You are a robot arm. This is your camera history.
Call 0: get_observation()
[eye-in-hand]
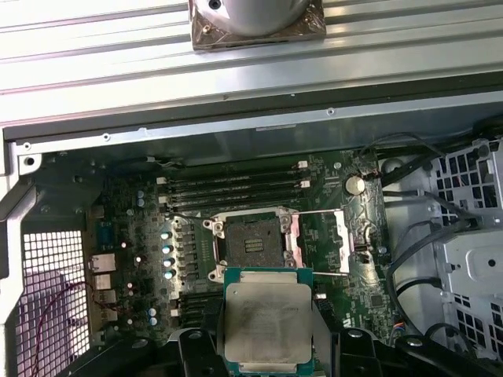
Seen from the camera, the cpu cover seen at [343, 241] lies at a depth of thirty-three centimetres.
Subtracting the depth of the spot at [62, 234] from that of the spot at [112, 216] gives six centimetres.
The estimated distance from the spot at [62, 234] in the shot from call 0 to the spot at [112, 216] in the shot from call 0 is seven centimetres.
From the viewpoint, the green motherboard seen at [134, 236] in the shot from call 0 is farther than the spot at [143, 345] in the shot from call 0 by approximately twenty-three centimetres.
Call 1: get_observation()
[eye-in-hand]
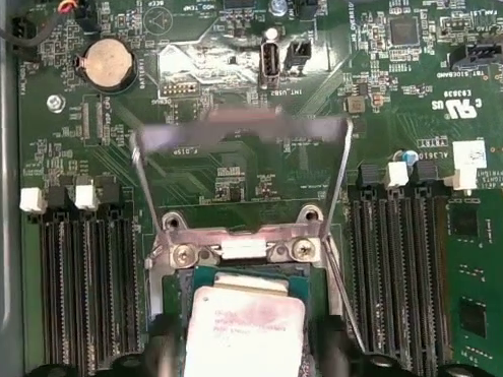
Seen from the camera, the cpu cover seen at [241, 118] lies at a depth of sixteen centimetres.
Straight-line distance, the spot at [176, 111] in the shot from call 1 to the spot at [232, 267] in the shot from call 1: seven centimetres.
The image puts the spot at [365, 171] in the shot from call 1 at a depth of fifteen centimetres.
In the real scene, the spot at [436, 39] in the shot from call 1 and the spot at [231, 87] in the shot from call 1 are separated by nine centimetres, point to point.
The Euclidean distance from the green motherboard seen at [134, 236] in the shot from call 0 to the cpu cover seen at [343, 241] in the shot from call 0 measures twenty-two centimetres.
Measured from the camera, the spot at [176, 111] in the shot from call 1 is sixteen centimetres away.
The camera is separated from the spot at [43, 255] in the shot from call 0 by twenty-four centimetres.
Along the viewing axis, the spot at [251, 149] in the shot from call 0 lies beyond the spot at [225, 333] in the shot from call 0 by fourteen centimetres.
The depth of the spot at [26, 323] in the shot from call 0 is twenty-two centimetres.
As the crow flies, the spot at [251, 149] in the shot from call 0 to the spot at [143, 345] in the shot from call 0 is twenty-one centimetres.
